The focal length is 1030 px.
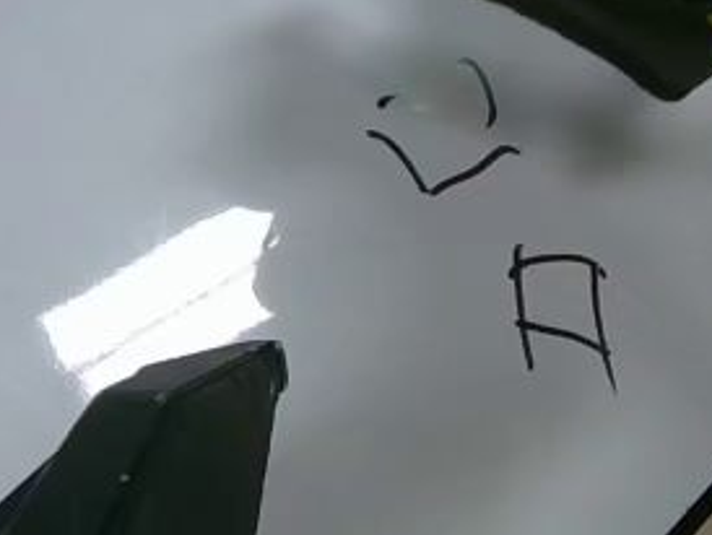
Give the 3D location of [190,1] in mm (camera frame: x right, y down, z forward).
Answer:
(-32, -53, 216)

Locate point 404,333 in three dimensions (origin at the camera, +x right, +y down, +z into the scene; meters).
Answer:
(0.010, 0.013, 0.206)

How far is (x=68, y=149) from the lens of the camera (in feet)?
0.640

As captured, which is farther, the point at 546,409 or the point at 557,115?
the point at 557,115

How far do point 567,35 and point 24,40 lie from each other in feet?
0.322

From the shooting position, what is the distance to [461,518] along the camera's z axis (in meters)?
0.197

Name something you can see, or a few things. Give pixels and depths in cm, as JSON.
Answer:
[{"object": "rough open rectangle", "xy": [440, 136], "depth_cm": 22.7}]

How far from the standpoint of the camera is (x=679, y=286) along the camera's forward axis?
238 millimetres

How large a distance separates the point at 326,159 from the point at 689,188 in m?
0.096

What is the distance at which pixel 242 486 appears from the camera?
0.095m

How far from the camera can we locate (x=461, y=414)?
20.5 centimetres

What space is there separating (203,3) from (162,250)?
5.5 cm

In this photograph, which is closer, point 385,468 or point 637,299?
point 385,468

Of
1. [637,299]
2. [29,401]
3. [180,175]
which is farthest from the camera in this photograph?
[637,299]

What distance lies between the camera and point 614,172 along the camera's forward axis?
243mm

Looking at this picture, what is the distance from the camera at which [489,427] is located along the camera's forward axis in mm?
206

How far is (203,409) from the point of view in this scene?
8.6 centimetres
